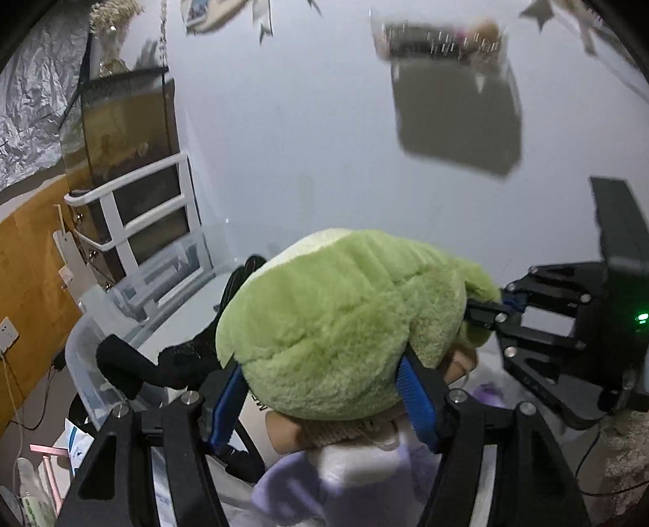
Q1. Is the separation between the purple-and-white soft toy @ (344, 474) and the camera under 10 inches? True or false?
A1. true

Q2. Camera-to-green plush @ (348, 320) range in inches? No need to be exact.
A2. 4 inches

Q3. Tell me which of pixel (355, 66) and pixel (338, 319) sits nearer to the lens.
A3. pixel (338, 319)

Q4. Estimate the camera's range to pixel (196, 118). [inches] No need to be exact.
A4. 15 inches

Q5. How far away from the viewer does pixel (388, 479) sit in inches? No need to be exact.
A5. 5 inches

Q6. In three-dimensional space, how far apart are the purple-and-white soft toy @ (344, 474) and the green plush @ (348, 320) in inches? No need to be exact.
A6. 6 inches

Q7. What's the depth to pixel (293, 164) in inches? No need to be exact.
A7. 14 inches

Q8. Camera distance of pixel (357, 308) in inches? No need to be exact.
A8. 4 inches

